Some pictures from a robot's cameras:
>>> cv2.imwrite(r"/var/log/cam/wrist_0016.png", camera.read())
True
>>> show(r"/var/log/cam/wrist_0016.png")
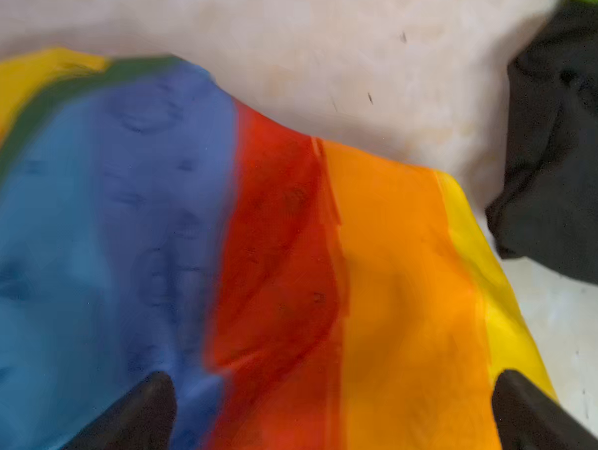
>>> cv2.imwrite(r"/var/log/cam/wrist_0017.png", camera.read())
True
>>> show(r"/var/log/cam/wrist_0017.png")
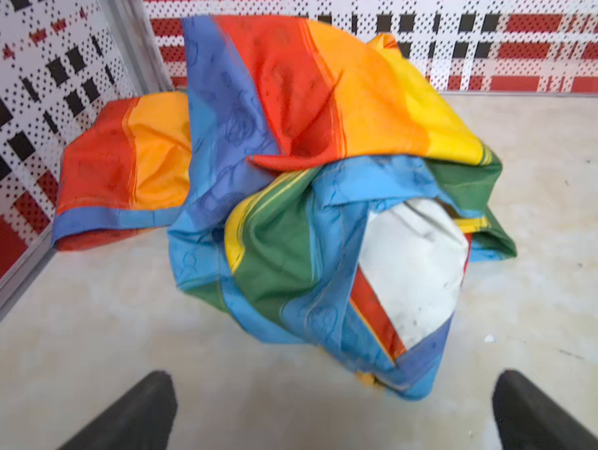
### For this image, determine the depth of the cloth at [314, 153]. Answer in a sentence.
The camera is 191mm from the cloth at [314, 153].

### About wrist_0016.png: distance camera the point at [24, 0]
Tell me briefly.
Approximately 263mm.

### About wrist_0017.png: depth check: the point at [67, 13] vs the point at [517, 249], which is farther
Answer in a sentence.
The point at [67, 13] is deeper.

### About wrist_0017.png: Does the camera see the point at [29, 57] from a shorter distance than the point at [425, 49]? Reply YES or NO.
YES.

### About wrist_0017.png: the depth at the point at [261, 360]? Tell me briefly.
Approximately 213mm.

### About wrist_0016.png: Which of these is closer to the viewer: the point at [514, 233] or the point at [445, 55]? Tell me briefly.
The point at [514, 233], by the look of it.

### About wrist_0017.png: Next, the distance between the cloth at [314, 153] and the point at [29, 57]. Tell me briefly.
Just about 329mm.

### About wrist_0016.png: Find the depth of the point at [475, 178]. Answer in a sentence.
Its depth is about 207mm.

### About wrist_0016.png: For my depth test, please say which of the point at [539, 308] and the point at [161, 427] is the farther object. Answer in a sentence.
The point at [539, 308] lies farther out.

